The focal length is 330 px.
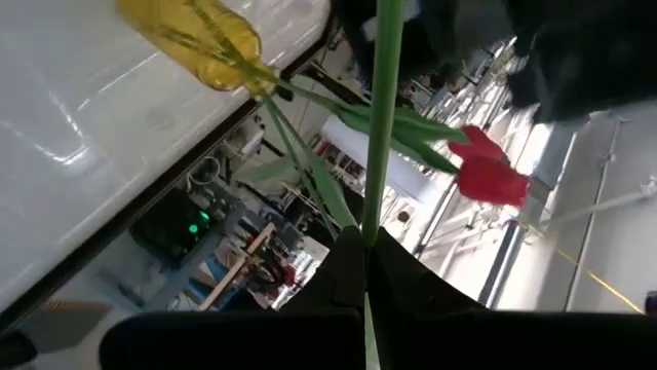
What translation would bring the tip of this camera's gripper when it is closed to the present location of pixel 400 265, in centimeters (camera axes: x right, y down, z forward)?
(0.5, 0.0, -3.2)

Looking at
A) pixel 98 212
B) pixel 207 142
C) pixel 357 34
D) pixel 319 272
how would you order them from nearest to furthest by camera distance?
pixel 319 272 → pixel 357 34 → pixel 98 212 → pixel 207 142

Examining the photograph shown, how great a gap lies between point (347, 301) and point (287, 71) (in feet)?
2.26

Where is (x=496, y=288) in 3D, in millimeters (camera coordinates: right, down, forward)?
(1721, 1068, 3479)

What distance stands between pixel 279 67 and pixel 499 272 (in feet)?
11.82

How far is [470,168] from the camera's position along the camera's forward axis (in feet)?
0.76

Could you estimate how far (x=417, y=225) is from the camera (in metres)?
4.42

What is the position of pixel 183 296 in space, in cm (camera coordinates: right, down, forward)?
(-125.0, 91.0, 274.2)

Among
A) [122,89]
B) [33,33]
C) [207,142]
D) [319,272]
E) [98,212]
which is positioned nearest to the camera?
[319,272]

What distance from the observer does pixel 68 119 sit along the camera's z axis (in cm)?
30.1

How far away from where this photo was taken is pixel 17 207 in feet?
1.04

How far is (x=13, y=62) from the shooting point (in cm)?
22.9

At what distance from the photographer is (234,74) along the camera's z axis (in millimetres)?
271

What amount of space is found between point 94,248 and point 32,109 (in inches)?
10.62

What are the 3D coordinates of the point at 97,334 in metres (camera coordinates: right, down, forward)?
(-2.434, 1.516, 3.372)

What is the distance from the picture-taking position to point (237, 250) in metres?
2.88

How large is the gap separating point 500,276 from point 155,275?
133.02 inches

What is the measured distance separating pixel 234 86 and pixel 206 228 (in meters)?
2.57

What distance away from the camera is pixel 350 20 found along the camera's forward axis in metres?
0.18

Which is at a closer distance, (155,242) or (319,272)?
(319,272)

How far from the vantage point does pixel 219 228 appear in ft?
9.00

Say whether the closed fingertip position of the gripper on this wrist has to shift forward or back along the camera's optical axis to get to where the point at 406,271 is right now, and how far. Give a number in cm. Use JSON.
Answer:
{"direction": "back", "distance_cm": 3.5}

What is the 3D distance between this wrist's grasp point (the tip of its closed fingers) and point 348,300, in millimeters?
49

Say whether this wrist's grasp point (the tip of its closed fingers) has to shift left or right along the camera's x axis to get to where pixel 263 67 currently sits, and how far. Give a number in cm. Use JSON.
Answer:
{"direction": "left", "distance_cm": 6.9}

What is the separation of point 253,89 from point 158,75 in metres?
0.17

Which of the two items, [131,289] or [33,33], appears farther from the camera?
[131,289]

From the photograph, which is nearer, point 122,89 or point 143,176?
point 122,89
